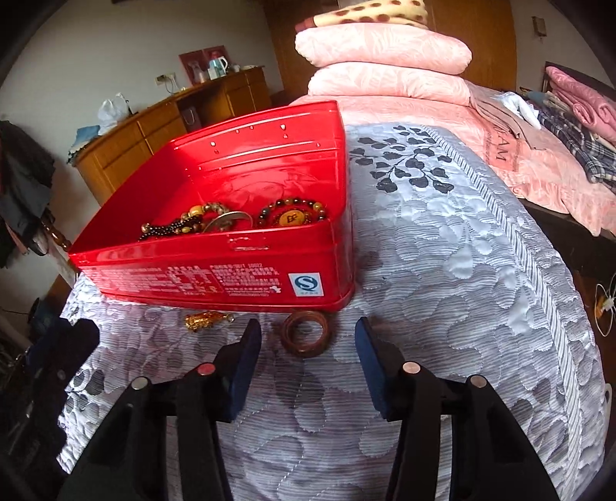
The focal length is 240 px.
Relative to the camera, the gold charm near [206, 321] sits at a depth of 0.139 m.
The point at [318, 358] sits 0.118 m from the camera.
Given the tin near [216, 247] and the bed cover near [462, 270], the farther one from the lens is the bed cover.
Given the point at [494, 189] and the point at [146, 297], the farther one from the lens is the point at [494, 189].
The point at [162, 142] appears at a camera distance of 1.279 m.
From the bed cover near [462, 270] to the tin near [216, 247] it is 0.148 m.
